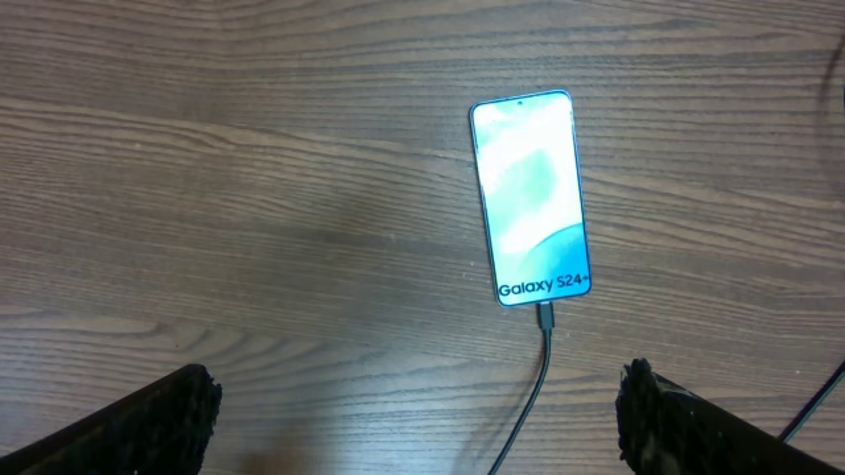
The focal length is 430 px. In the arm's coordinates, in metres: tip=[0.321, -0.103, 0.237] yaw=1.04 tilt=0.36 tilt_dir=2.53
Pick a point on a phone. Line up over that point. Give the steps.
Phone: at (523, 126)
Going straight down, the gripper lands at: (413, 251)
Gap right in the image ≈ 0.082 m
Gap up in the image ≈ 0.096 m
Image right, in the arm's axes = (cos(yaw), sin(yaw)) = (cos(1.04), sin(1.04)) = (0.506, 0.862)
Image up, in the arm's axes = (-sin(yaw), cos(yaw)) = (-0.862, 0.506)
Move = gap right × image right + gap up × image up = 0.082 × (0.506, 0.862) + 0.096 × (-0.862, 0.506) = (-0.041, 0.119) m
Goal = tip + move = (0.321, -0.103) + (-0.041, 0.119) = (0.280, 0.016) m
Length of the move = √((-0.041)² + 0.119²) = 0.126 m
Lined up before the move (within 0.02 m)? 0.126 ≥ 0.02, so no
